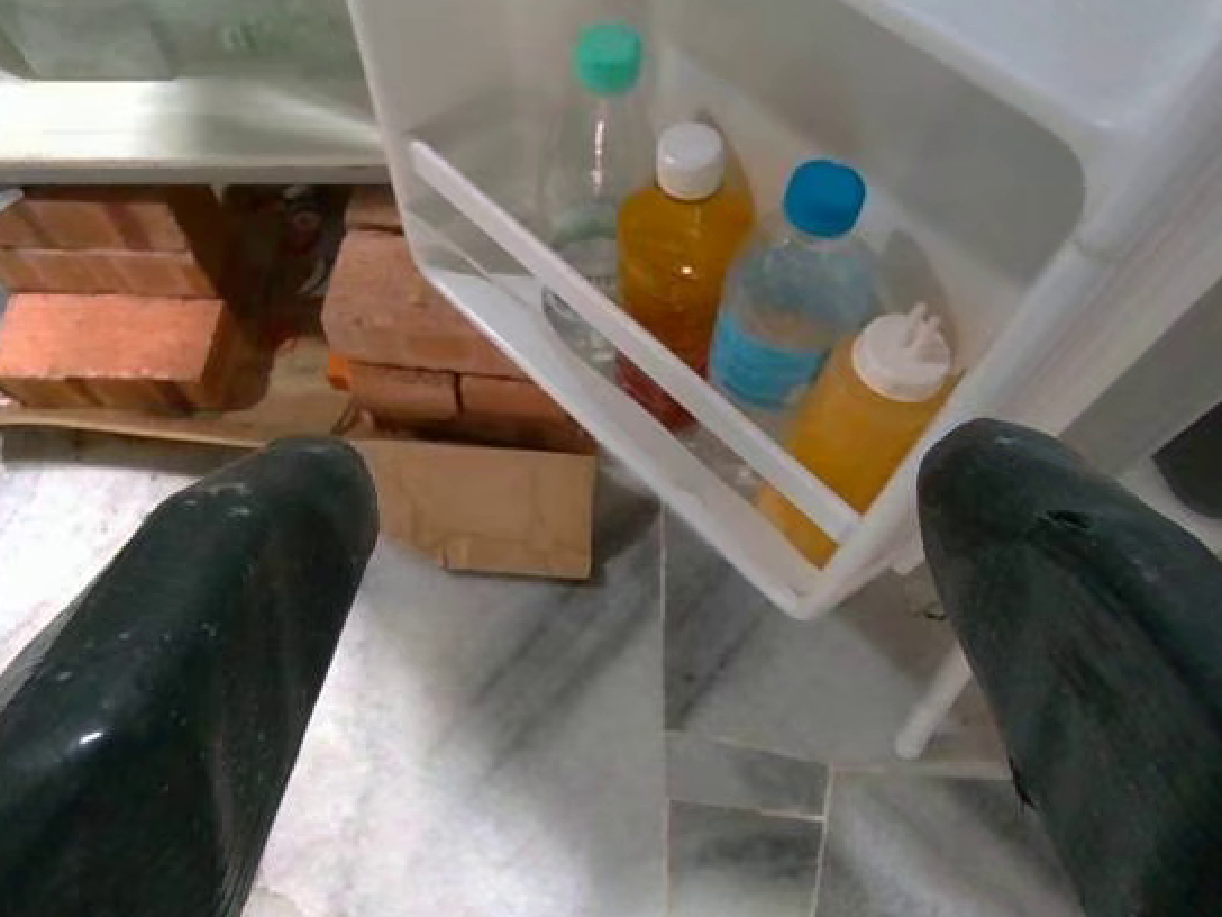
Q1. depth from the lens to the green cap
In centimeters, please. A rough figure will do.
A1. 39 cm

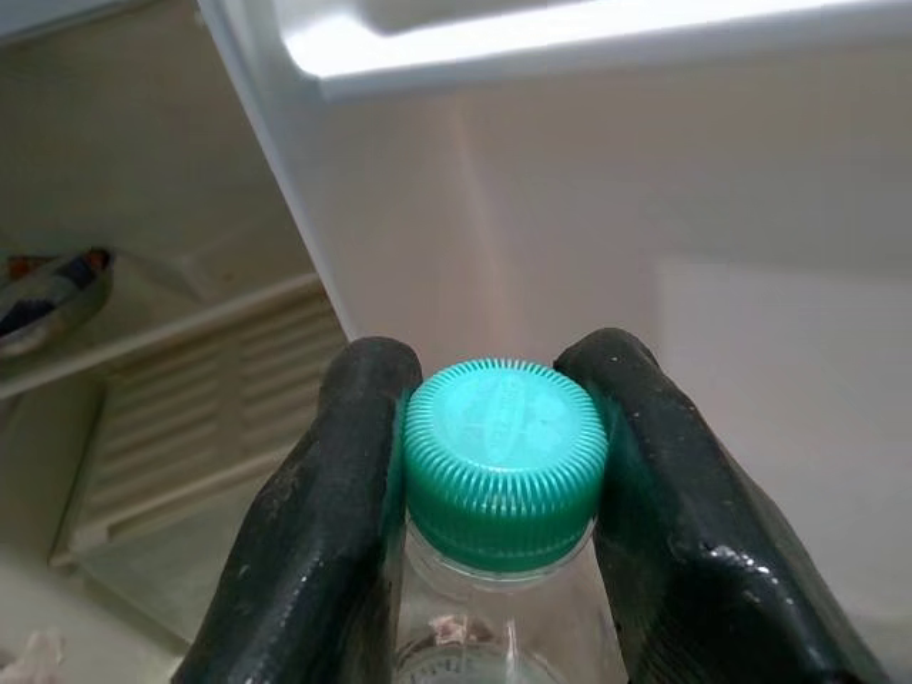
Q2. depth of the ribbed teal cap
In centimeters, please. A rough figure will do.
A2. 7 cm

